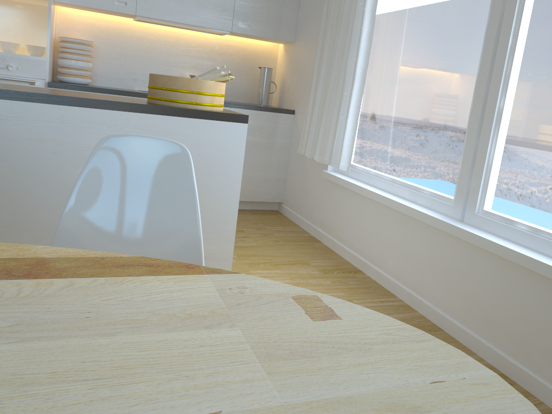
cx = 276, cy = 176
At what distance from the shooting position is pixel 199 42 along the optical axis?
443 cm

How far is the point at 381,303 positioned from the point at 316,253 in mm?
795

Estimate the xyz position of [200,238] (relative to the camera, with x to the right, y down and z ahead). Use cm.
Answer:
(-21, 17, 131)

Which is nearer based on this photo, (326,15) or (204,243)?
(204,243)

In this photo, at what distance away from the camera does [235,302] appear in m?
0.76

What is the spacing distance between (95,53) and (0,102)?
244 cm

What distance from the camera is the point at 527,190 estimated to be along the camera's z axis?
2.12 metres

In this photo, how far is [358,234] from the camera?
320 centimetres

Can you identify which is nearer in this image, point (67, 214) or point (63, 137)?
point (67, 214)

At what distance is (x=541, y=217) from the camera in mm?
2046

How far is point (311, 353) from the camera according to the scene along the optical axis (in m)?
0.63

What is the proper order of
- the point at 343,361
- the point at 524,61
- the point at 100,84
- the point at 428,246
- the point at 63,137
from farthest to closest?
1. the point at 100,84
2. the point at 428,246
3. the point at 524,61
4. the point at 63,137
5. the point at 343,361

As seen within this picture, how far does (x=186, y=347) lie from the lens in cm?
61

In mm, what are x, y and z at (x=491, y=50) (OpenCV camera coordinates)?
(1041, -611, 2305)

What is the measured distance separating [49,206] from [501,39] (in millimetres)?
2171

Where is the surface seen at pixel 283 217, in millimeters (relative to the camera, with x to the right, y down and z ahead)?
(70, 363, 4261)

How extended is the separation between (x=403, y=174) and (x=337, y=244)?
2.58ft

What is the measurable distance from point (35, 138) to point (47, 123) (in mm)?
77

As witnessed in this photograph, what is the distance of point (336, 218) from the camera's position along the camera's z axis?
3.48 m

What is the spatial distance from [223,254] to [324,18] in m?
2.20

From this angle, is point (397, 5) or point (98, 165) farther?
point (397, 5)

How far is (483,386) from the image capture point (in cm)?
61

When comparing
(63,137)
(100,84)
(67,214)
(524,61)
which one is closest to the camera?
(67,214)
